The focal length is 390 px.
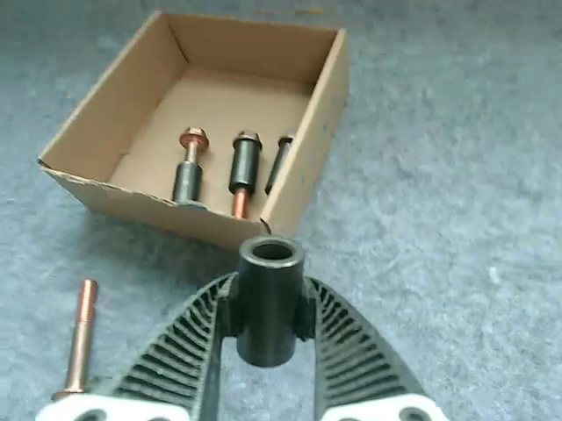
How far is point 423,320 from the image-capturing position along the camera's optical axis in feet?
0.684

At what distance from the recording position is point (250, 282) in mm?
106

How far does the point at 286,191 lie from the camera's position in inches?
8.42

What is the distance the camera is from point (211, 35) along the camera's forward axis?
308mm

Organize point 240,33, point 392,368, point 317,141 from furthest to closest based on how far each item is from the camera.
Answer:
point 240,33 → point 317,141 → point 392,368

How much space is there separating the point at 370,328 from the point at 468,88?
25.1 centimetres

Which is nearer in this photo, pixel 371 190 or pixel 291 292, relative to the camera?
pixel 291 292

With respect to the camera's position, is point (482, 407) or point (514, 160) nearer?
point (482, 407)

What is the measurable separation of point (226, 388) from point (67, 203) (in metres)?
0.181

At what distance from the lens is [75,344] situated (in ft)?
0.721

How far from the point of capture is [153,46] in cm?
30.3

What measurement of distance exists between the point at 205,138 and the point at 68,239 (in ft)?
0.379

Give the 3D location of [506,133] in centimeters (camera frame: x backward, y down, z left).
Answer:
(-26.4, -5.1, -14.3)

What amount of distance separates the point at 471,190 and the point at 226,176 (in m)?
0.160

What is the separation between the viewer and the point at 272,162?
278 mm

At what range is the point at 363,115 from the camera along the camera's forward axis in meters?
0.291

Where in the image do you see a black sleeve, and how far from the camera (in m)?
(264, 327), 0.111 m

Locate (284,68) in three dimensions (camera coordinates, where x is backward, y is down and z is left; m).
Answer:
(-0.307, -0.110, 0.005)
